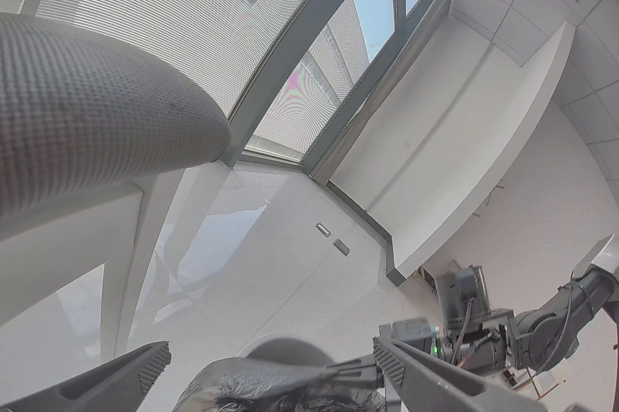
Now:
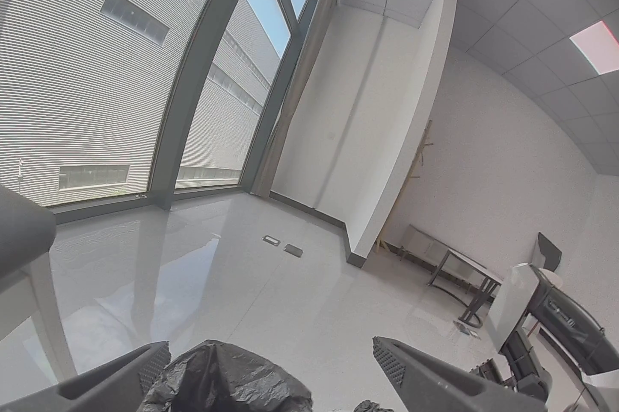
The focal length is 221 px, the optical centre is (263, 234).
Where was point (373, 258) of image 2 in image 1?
[409, 281]
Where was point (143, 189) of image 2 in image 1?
hidden
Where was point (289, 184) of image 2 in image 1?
[350, 179]
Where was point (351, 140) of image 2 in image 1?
[424, 155]
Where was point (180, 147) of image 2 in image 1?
[260, 113]
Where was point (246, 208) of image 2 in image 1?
[300, 188]
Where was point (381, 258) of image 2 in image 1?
[414, 283]
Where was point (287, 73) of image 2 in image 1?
[381, 68]
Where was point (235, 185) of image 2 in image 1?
[296, 163]
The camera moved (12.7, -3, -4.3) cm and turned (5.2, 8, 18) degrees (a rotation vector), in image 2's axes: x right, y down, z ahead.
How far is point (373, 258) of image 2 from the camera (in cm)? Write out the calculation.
Match in image 1: (409, 281)
Lens distortion: too large to triangulate
Depth by eye ≈ 204.1 cm
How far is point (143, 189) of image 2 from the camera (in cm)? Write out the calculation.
Match in image 1: hidden, so can't triangulate
Depth by eye ≈ 130.4 cm
